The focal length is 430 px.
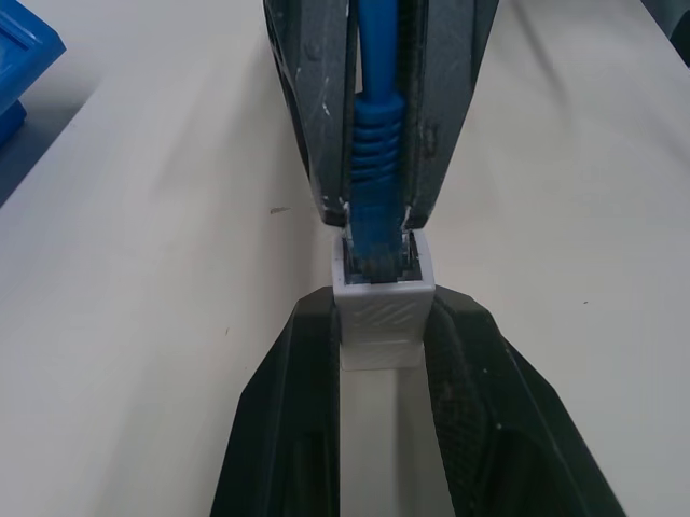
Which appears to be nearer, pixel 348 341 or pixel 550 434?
pixel 550 434

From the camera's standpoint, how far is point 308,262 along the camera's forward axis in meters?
0.133

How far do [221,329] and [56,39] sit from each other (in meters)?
0.128

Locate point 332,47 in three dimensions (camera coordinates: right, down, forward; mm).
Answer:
(-2, -31, 61)

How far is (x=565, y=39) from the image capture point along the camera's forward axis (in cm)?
21.5

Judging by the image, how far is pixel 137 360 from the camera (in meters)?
0.114

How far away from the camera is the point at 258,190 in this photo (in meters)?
0.154

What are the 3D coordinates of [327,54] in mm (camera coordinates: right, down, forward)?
(-3, -30, 62)

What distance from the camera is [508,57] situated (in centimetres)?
20.5

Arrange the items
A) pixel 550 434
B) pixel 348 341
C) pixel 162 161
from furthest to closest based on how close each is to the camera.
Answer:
pixel 162 161 > pixel 348 341 > pixel 550 434

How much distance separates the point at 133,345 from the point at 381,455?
7.3 centimetres

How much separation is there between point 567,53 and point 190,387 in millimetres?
225

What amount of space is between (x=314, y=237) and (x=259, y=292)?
26 millimetres

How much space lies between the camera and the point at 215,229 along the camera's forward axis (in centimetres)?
14.3

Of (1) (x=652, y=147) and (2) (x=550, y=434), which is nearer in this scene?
(2) (x=550, y=434)

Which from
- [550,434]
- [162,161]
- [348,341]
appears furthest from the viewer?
[162,161]

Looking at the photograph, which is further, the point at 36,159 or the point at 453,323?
the point at 36,159

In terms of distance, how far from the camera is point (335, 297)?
8.2 centimetres

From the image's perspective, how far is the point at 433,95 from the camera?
2.47 inches

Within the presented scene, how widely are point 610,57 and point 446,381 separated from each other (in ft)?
0.689

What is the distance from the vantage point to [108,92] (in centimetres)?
19.2

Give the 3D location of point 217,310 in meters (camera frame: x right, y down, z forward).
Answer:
(-0.037, 0.015, 0.123)
